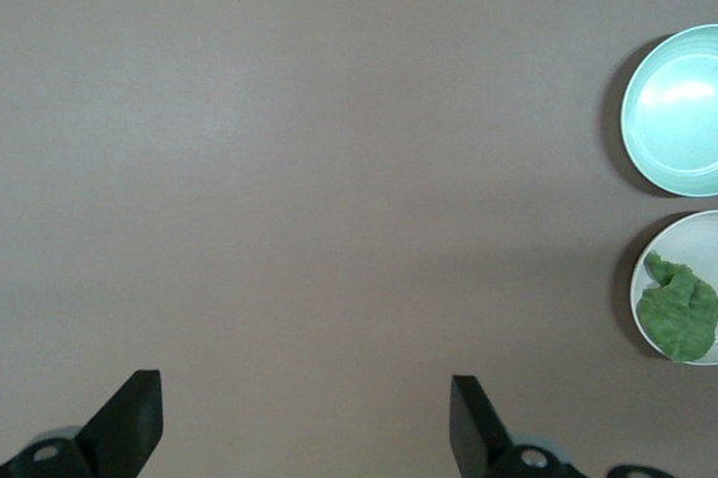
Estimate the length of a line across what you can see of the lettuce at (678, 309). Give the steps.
Actual size ≈ 11.5 cm
Edges: (668, 358), (687, 267)
Apparent size = √((687 − 668)² + (358 − 267)²) = 93 px
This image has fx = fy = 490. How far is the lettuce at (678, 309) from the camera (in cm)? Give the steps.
Distance = focal length × actual size / apparent size = 490 × 11.5 / 93 = 60.6 cm
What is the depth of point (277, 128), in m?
0.609
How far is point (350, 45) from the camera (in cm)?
59.2
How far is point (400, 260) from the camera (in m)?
0.629
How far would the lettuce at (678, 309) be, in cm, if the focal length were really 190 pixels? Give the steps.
Distance = focal length × actual size / apparent size = 190 × 11.5 / 93 = 23.5 cm
